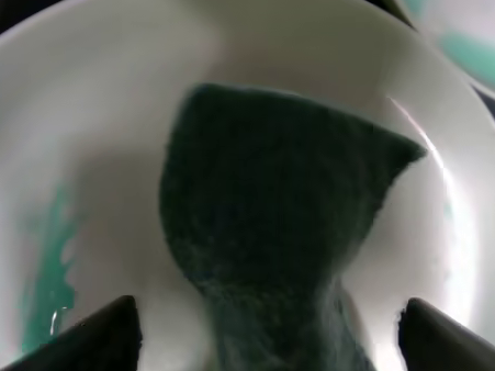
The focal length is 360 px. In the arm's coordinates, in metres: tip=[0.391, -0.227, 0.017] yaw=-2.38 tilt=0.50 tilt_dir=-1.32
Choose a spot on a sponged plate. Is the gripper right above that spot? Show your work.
Sponged plate: at (46, 117)
Where the gripper would land: (267, 316)
Gap right in the image: about -0.055 m
Gap up in the image: about 0.051 m
Image right, in the arm's axes = (cos(yaw), sin(yaw)) = (cos(-2.38), sin(-2.38)) = (-0.724, -0.690)
Image up, in the arm's axes = (-sin(yaw), cos(yaw)) = (0.690, -0.724)
Move = gap right * image right + gap up * image up = -0.055 * (-0.724, -0.690) + 0.051 * (0.690, -0.724) = (0.075, 0.001) m
New position = tip + move = (0.391, -0.227) + (0.075, 0.001) = (0.466, -0.226) m
Distance to move = sqrt(0.075^2 + 0.001^2) = 0.075 m
Lined up (within 0.02 m)? 0.075 >= 0.02, so no
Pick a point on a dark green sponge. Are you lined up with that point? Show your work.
Dark green sponge: at (254, 228)
Where the gripper would land: (267, 316)
Gap right in the image: about -0.006 m
Gap up in the image: about 0.025 m
Image right, in the arm's axes = (cos(yaw), sin(yaw)) = (cos(-2.38), sin(-2.38)) = (-0.724, -0.690)
Image up, in the arm's axes = (-sin(yaw), cos(yaw)) = (0.690, -0.724)
Move = gap right * image right + gap up * image up = -0.006 * (-0.724, -0.690) + 0.025 * (0.690, -0.724) = (0.022, -0.014) m
New position = tip + move = (0.391, -0.227) + (0.022, -0.014) = (0.413, -0.241) m
Distance to move = sqrt(0.022^2 + (-0.014)^2) = 0.026 m
Lined up (within 0.02 m)? 0.026 >= 0.02, so no
